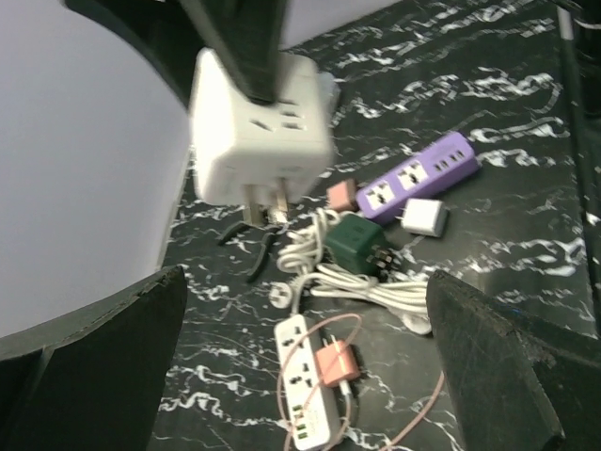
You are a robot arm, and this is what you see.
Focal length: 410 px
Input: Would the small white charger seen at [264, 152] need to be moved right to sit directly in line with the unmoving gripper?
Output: Yes
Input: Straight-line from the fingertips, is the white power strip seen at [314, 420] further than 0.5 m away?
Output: No
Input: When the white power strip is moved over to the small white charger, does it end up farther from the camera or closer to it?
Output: closer
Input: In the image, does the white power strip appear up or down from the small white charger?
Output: down
